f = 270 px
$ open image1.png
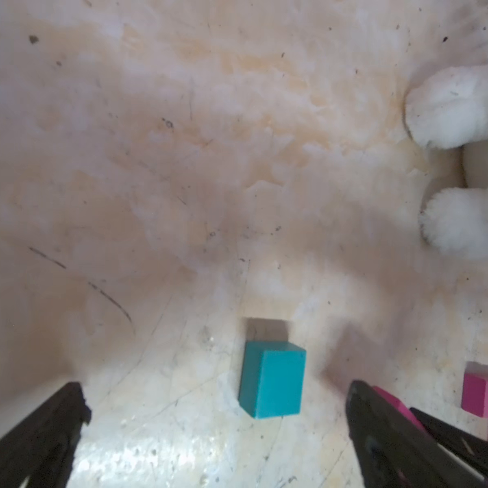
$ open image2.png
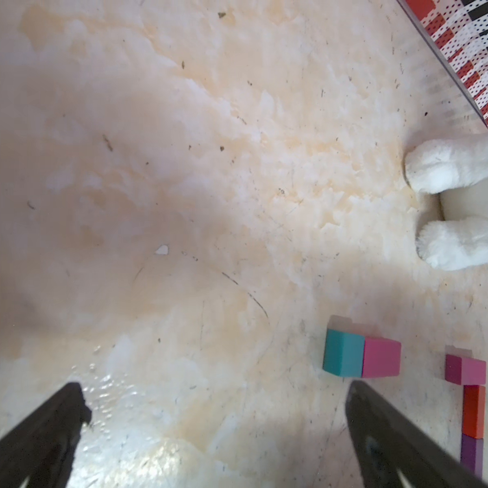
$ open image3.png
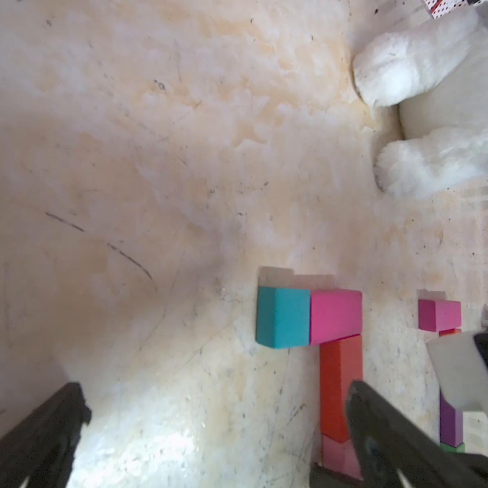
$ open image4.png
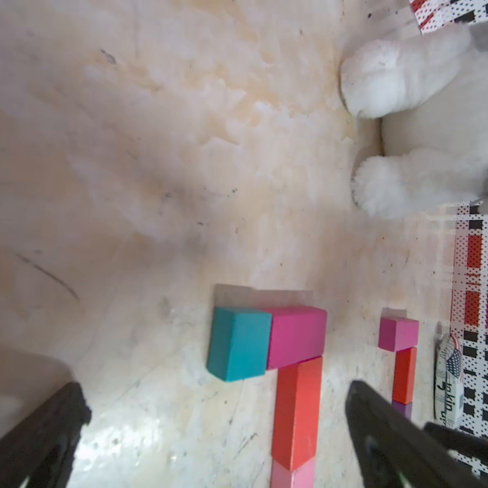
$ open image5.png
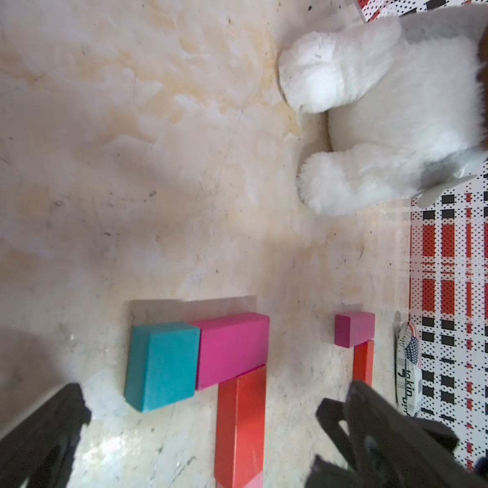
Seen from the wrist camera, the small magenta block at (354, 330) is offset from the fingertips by 0.150 m to the right.
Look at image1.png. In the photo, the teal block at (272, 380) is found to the right of the gripper.
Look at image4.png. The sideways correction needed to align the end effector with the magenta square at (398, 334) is 0.192 m to the right.
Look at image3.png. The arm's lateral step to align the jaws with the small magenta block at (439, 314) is 0.238 m to the right.
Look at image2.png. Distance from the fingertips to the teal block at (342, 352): 0.148 m.
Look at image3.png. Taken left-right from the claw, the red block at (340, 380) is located 0.083 m to the right.
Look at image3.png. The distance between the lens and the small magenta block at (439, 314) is 0.286 m.
